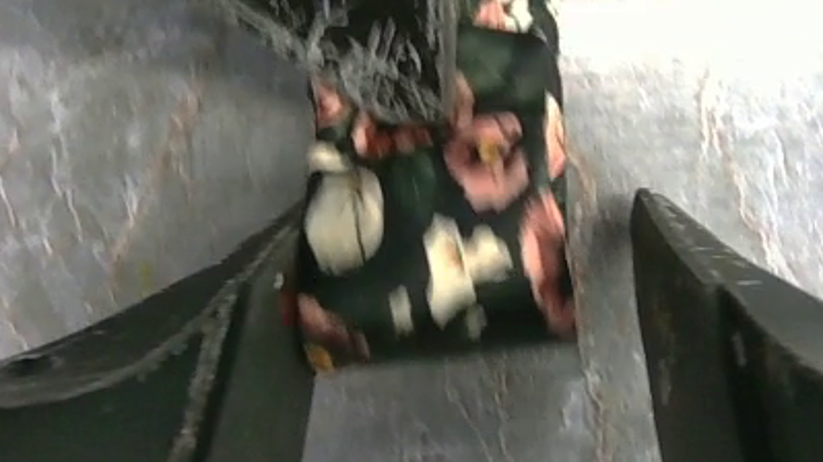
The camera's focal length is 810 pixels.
**Where is the fabric at column 432, row 225 left-right relative to the gripper fingers, and how far? Measure in inches.**
Left 0.3 inches.

